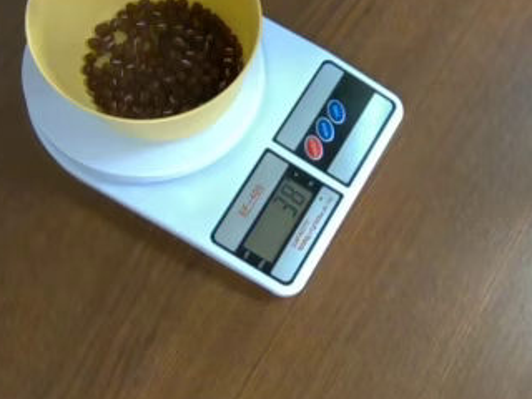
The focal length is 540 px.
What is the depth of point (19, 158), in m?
0.344
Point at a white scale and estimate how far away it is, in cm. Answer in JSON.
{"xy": [273, 170], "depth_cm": 33.1}
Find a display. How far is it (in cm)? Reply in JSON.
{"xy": [286, 205], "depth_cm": 32.9}
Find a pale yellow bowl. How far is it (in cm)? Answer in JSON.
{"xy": [73, 4], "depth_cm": 29.8}
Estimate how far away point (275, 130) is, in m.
0.335
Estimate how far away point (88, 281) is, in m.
0.330
